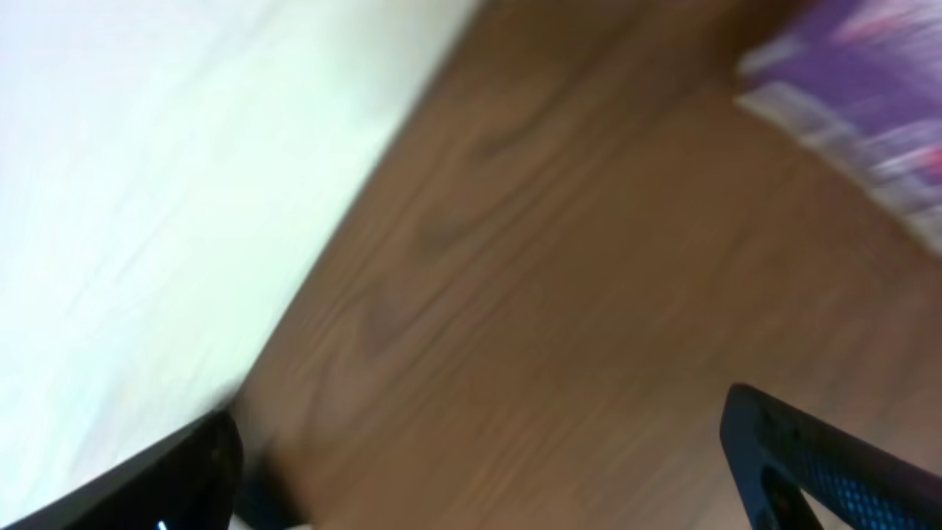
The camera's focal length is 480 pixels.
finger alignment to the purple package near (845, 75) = Right by 168 mm, up by 59 mm
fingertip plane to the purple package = 155 mm
